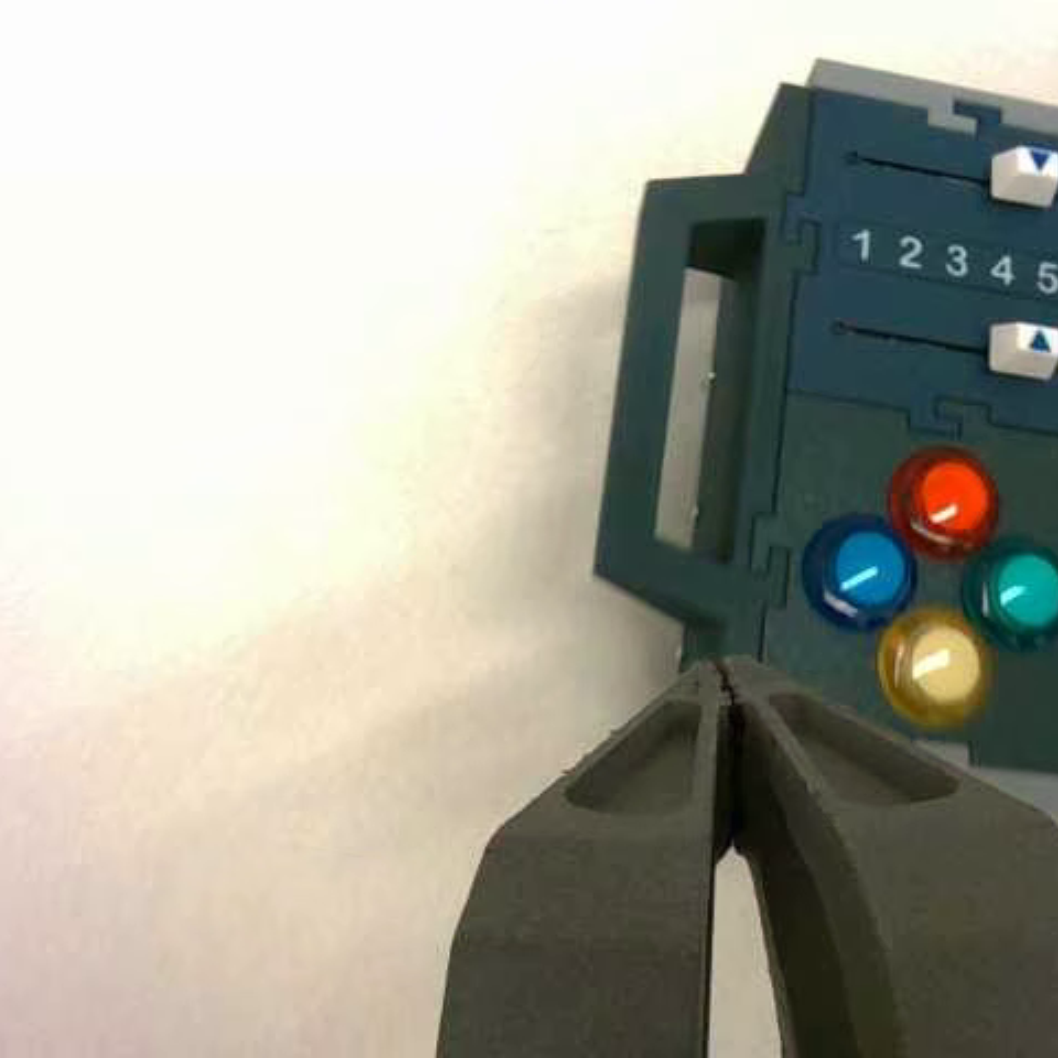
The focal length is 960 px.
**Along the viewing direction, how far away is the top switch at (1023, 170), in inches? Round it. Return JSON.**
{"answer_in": 11}

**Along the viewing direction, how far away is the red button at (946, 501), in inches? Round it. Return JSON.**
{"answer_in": 11}

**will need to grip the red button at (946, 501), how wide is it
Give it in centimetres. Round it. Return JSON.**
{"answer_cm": 3}

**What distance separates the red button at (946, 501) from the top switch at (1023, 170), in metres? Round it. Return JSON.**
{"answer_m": 0.10}

